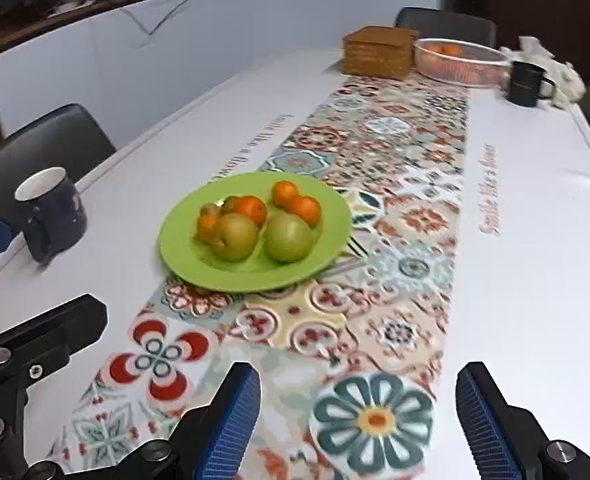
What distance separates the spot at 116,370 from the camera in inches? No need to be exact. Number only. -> 13
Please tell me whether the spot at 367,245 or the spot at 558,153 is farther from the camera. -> spot at 558,153
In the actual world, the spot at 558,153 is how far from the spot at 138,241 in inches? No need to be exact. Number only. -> 28
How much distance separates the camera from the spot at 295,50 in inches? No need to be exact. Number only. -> 48
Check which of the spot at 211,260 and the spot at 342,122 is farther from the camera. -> spot at 342,122
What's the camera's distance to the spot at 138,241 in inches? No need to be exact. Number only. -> 19
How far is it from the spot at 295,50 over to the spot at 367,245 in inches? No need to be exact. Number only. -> 38
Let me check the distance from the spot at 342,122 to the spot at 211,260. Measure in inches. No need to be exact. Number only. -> 16
